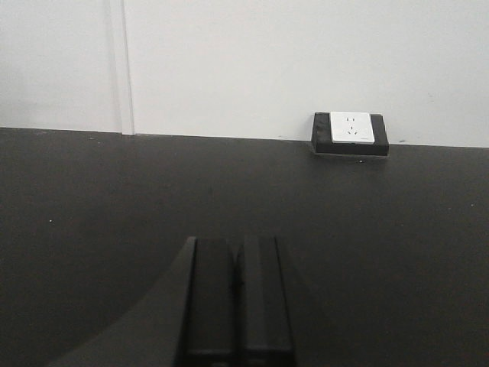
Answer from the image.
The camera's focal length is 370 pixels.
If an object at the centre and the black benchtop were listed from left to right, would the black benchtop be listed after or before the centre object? before
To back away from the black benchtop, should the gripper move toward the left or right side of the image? right
